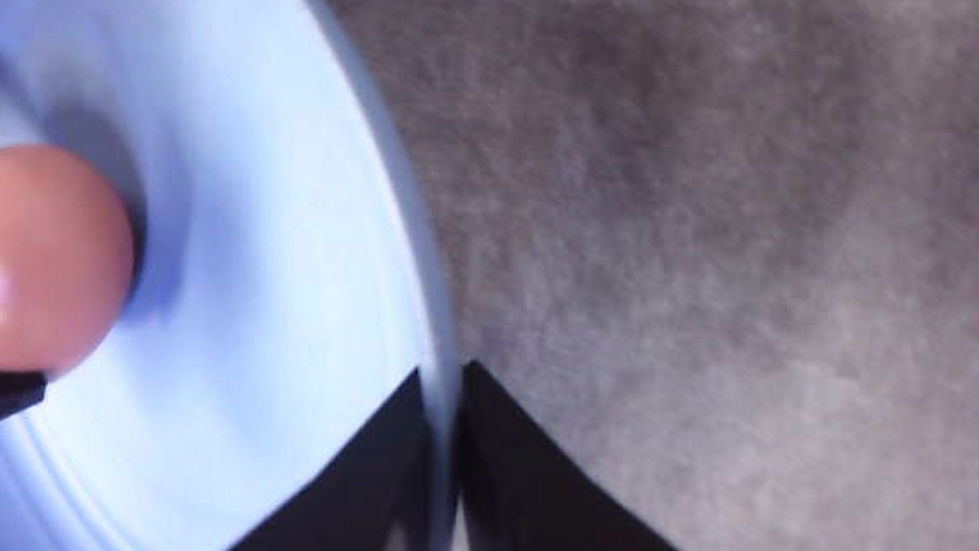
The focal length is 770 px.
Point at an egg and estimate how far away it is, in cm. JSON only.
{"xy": [14, 257], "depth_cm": 15.6}
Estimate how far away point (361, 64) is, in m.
0.097
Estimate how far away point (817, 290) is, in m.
0.165
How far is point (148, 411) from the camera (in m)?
0.188
